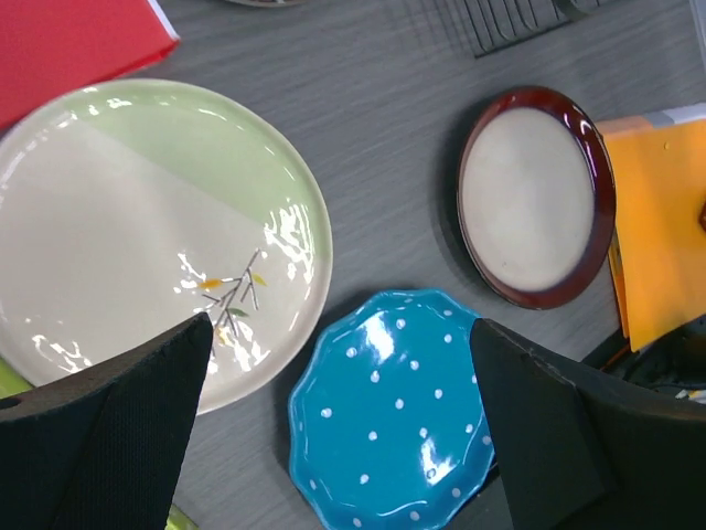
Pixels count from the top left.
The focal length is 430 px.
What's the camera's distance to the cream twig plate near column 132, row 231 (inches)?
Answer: ~10.5 in
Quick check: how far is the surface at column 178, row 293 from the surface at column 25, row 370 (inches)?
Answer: ~3.5 in
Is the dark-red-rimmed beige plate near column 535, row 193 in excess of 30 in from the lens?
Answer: No
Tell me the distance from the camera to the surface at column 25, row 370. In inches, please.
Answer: ~9.3 in
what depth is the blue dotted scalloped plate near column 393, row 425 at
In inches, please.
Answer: ~13.5 in
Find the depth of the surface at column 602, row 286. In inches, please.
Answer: ~18.2 in
